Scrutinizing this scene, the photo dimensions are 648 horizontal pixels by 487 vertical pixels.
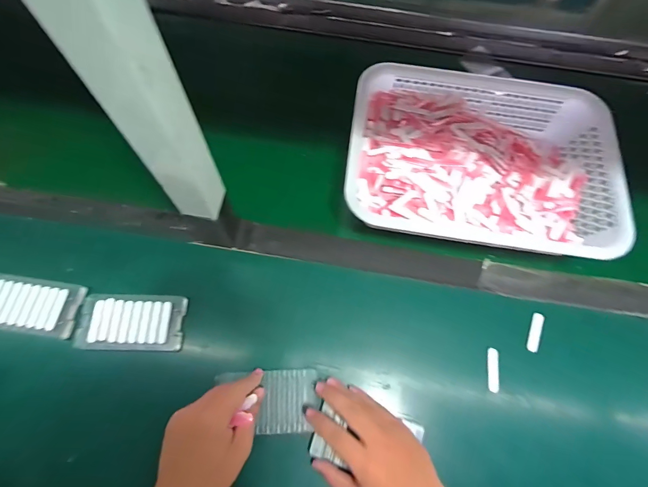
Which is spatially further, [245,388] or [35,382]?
[35,382]

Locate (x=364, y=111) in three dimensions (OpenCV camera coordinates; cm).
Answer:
(5.9, -19.0, 49.8)

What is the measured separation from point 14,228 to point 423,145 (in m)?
0.581

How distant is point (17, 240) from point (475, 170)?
641 millimetres

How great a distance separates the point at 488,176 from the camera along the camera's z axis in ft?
1.579

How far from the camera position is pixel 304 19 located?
0.629 m

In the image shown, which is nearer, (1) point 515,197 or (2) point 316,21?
(1) point 515,197

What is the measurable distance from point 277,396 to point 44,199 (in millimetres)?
436

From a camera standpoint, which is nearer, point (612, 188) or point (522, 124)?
point (612, 188)

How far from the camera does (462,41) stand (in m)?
0.651

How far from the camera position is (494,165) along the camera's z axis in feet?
1.634

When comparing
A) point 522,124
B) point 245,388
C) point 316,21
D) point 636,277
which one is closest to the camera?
point 245,388

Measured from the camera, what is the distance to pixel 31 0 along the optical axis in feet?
0.572

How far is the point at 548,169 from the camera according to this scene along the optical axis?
531 millimetres

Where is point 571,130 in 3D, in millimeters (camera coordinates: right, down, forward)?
(379, -173, 530)

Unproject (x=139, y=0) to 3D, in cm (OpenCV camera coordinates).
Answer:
(-10.8, -14.1, 20.2)

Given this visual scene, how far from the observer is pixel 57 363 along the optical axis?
1.449 feet

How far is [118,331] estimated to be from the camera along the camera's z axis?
42.5 centimetres

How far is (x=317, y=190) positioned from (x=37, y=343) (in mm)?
421

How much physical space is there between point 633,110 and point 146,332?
923mm

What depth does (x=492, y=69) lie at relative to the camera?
63.3 centimetres

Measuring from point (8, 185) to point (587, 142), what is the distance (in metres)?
0.854

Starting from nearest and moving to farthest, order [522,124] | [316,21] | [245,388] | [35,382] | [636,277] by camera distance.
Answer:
[245,388] < [35,382] < [522,124] < [316,21] < [636,277]
